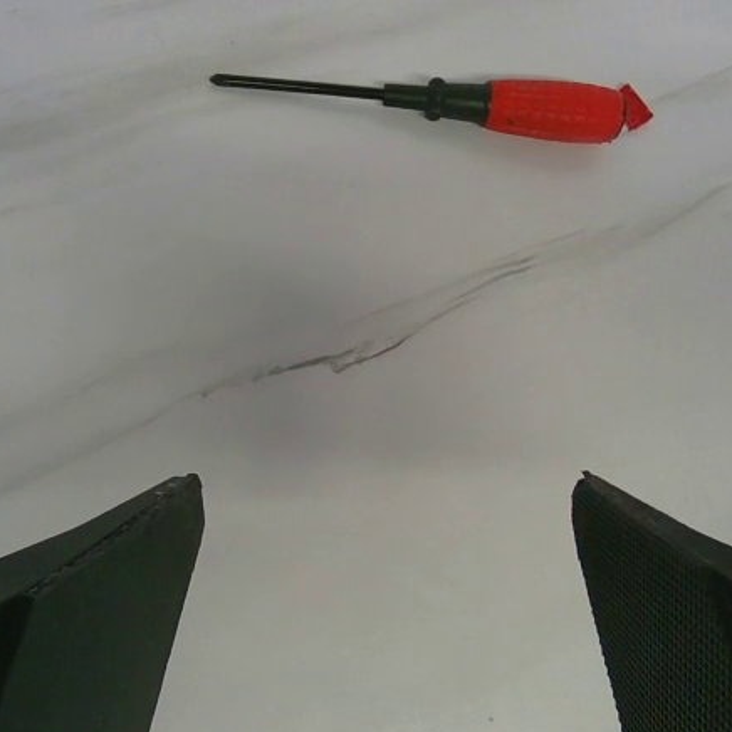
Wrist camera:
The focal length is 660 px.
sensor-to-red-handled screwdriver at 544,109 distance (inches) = 10.2
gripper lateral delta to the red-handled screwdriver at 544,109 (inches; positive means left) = -2.7
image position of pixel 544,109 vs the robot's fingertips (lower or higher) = higher
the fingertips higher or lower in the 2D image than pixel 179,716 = higher
